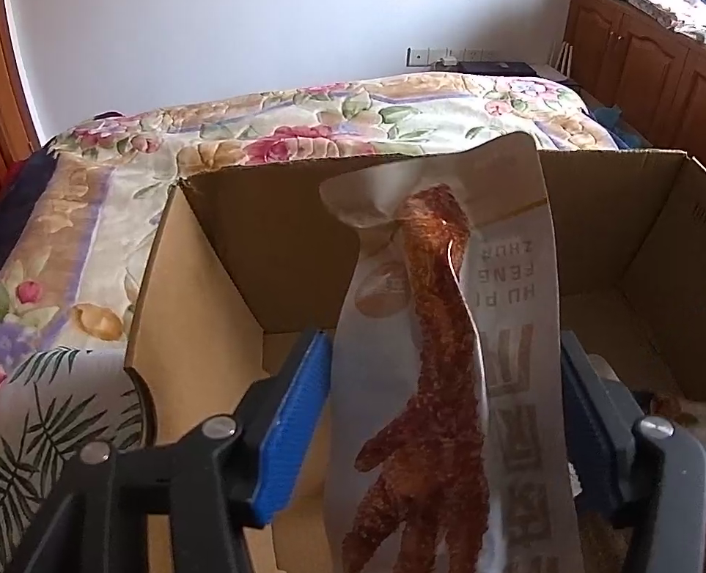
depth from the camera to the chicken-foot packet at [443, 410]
10.4 centimeters

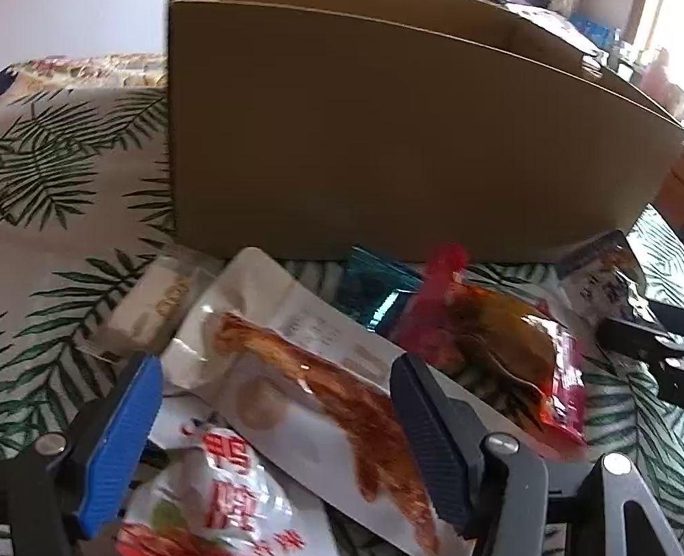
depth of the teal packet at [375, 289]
18.6 centimeters

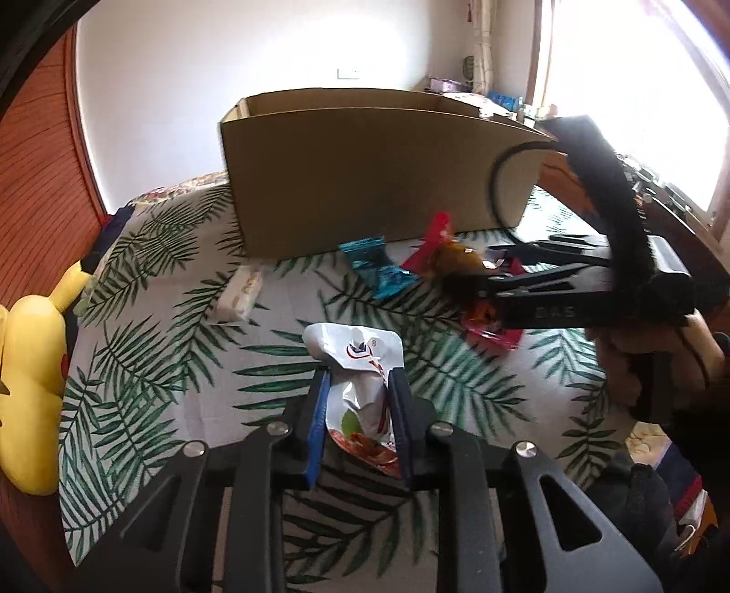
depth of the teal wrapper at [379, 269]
19.9 centimeters

